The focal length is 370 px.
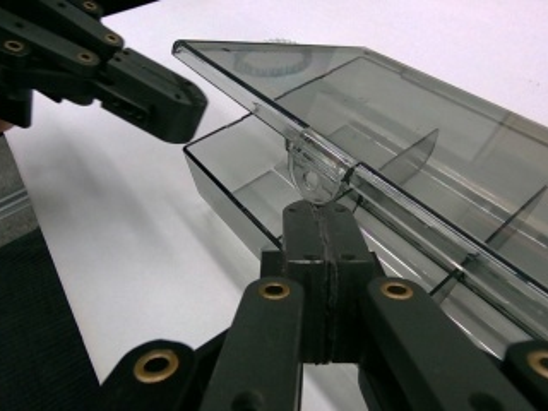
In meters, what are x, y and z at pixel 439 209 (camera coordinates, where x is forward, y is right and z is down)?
(0.194, 0.087, 0.002)

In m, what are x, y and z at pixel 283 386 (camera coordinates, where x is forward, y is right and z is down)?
(0.048, 0.001, 0.023)

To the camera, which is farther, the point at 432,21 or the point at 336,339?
the point at 432,21

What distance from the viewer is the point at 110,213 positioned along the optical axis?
0.708 ft

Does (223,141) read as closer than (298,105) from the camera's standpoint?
Yes

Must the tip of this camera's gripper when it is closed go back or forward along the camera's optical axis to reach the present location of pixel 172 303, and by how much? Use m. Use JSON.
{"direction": "forward", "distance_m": 0.061}

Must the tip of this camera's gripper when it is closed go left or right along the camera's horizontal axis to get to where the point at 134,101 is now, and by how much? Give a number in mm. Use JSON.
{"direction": "left", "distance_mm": 66}

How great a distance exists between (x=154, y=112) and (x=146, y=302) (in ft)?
0.287

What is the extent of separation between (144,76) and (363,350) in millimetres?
128

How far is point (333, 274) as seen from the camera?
75 mm

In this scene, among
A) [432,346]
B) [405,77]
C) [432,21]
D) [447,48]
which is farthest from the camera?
[432,21]

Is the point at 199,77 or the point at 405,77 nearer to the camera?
the point at 405,77

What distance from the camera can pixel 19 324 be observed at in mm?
242

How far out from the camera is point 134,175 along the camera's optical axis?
23.6 cm

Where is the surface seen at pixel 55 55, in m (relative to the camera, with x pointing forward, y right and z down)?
(0.135, -0.079, -0.054)

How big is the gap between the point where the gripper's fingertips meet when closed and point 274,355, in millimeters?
62

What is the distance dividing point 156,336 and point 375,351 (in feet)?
0.408

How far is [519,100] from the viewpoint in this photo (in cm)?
25.2

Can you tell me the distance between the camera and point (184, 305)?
6.80 inches

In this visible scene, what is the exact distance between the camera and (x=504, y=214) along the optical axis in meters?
0.187

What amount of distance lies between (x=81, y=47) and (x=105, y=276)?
0.346ft

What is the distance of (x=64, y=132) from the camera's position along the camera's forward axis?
0.901 feet

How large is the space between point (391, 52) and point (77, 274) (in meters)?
0.284

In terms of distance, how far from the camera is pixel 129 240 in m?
0.201

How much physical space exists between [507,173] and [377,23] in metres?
0.232

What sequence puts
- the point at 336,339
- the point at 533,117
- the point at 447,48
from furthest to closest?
the point at 447,48 > the point at 533,117 > the point at 336,339

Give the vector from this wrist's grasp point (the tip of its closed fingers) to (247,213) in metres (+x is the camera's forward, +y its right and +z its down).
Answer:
(0.035, -0.022, -0.003)
